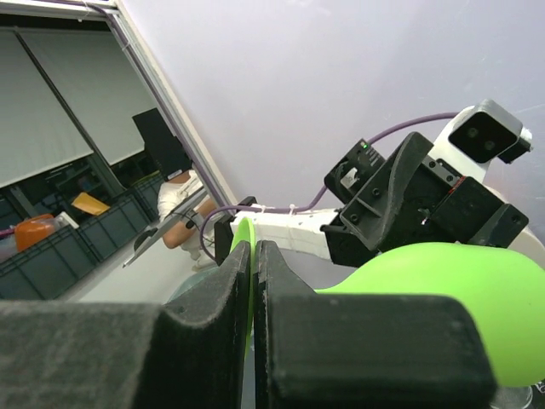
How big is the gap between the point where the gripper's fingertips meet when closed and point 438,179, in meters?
0.221

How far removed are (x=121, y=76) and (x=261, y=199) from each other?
3.278 meters

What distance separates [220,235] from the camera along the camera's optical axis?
556mm

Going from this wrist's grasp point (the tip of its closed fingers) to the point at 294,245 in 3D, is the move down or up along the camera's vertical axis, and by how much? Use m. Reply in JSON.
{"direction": "down", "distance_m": 0.040}

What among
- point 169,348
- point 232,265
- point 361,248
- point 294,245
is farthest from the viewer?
point 294,245

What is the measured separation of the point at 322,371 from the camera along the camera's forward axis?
30 millimetres

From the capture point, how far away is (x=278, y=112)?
0.776 metres

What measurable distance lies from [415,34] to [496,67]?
159 millimetres

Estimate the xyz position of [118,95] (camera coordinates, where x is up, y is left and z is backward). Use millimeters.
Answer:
(1132, 1564, -3369)

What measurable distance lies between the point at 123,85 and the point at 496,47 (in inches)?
141.04

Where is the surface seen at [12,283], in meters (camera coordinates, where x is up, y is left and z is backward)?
(-0.438, 1.511, -1.918)

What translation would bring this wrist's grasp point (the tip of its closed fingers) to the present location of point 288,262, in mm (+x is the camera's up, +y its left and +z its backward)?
(-139, -51, -812)

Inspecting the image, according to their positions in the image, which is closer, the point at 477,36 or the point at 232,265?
the point at 232,265

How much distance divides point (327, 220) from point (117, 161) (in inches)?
123.89

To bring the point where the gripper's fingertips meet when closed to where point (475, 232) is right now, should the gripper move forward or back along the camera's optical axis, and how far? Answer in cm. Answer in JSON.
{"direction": "forward", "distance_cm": 14.1}

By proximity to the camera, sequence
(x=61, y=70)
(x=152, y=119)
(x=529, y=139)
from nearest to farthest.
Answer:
1. (x=529, y=139)
2. (x=152, y=119)
3. (x=61, y=70)

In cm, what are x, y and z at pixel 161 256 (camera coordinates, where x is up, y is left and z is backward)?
(-38.6, 87.8, -262.7)

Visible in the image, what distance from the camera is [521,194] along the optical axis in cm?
68.8

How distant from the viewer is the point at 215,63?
0.775m

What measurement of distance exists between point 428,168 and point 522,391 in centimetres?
38.2

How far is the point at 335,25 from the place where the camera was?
663 mm

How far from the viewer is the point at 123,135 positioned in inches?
129.50

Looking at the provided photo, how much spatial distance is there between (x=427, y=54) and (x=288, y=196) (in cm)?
43.3

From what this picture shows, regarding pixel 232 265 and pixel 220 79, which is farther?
pixel 220 79

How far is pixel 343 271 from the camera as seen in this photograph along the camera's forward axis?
918mm

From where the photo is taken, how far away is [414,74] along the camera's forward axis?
0.656 metres

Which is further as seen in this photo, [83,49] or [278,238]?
[83,49]
